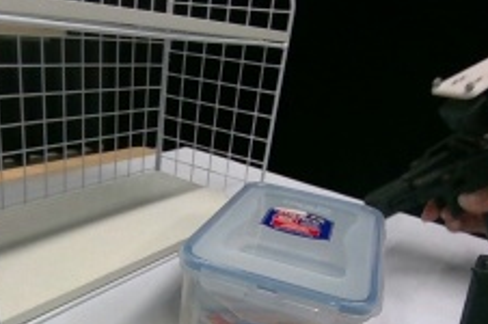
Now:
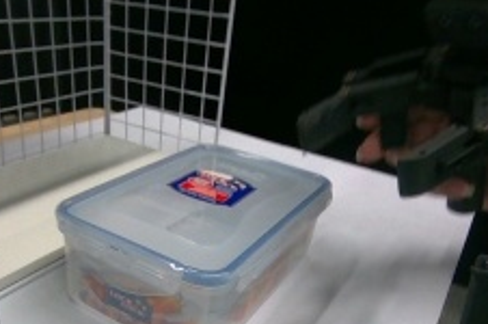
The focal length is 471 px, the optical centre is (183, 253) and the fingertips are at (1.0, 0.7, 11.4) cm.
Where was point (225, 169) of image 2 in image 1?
[294, 206]
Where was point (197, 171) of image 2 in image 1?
[273, 209]
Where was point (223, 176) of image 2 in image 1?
[298, 212]
